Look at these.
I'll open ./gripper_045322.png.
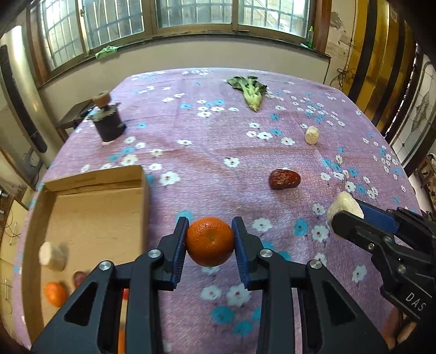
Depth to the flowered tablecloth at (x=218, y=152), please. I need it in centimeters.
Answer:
That's 25 cm.
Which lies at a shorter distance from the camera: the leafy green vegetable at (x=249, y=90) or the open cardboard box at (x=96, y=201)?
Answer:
The closer one is the open cardboard box.
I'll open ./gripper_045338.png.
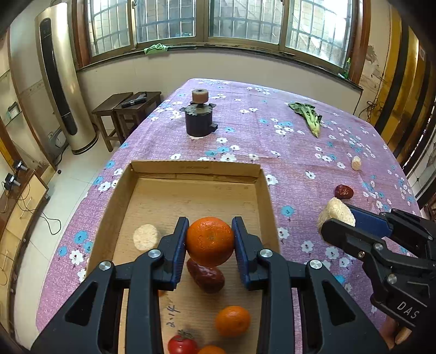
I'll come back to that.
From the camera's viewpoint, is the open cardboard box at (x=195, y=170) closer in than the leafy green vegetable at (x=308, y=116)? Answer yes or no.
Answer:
Yes
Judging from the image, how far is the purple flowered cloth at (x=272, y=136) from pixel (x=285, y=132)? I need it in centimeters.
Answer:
I get 5 cm.
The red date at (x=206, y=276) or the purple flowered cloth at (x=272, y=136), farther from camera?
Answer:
The purple flowered cloth sits farther back.
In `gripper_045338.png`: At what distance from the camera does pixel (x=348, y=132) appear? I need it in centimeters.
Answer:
Roughly 41 cm from the viewpoint.
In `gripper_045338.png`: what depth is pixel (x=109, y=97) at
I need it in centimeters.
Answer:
Its depth is about 126 cm.
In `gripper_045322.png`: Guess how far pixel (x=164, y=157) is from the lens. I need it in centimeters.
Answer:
Approximately 25 cm.
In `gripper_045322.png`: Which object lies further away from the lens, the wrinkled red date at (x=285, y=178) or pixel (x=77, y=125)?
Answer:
Looks like pixel (x=77, y=125).
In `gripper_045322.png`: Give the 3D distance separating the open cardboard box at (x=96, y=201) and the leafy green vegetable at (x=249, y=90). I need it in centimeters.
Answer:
That's roughly 39 cm.
